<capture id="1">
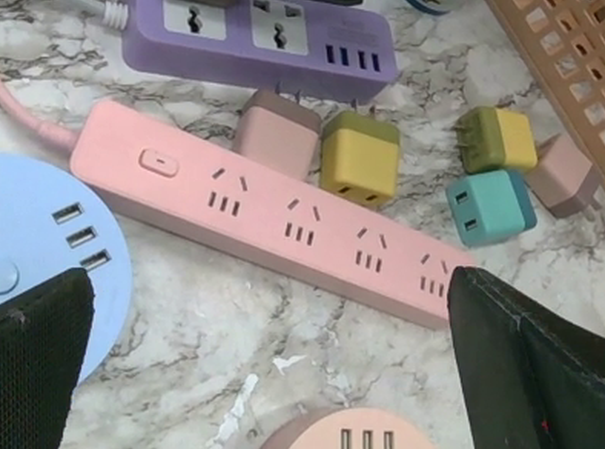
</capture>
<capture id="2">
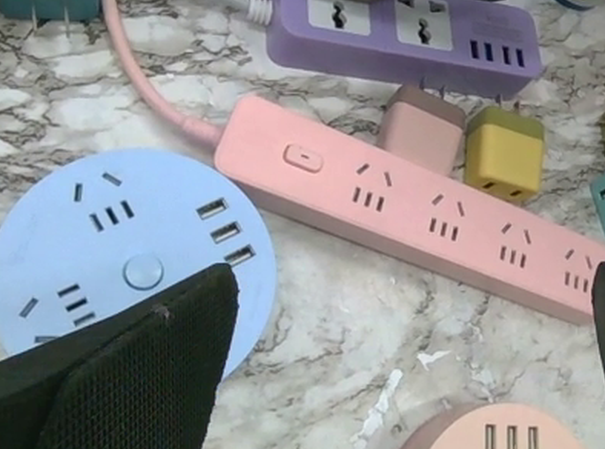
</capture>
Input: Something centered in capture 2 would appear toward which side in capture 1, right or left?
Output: left
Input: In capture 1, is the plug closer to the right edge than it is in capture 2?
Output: no
